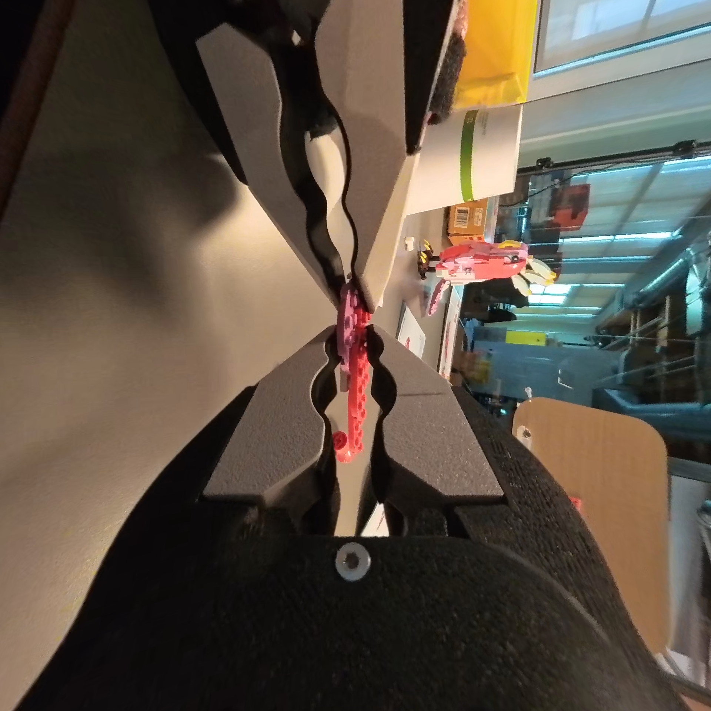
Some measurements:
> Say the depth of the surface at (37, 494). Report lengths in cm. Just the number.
9.1
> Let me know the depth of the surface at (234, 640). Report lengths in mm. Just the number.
42
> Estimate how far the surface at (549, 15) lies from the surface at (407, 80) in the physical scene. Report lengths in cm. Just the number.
367.5
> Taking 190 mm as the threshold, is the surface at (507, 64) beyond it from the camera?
yes
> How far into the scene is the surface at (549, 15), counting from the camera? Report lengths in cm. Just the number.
229.3
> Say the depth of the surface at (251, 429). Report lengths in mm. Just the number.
80
